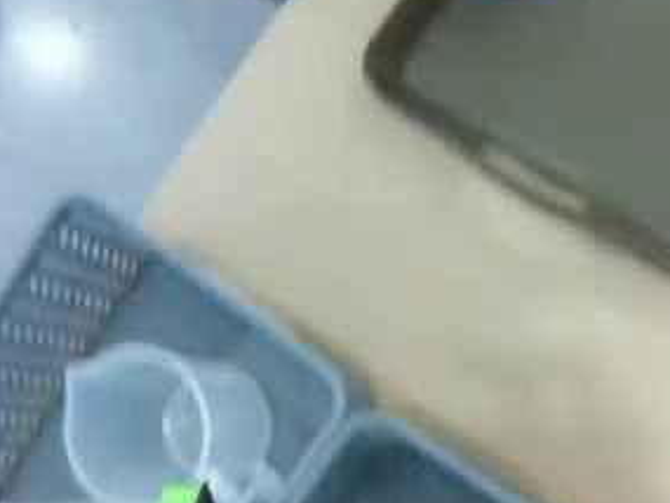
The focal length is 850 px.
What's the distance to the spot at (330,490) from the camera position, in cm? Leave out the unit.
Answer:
46.1
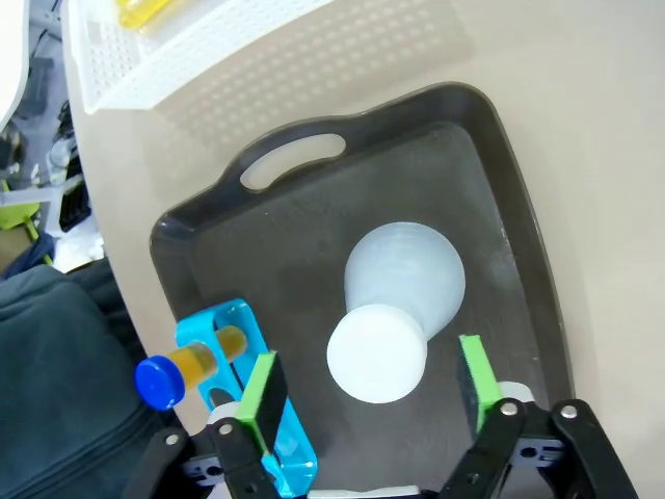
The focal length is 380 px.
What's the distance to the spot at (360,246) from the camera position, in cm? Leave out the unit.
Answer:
26.0
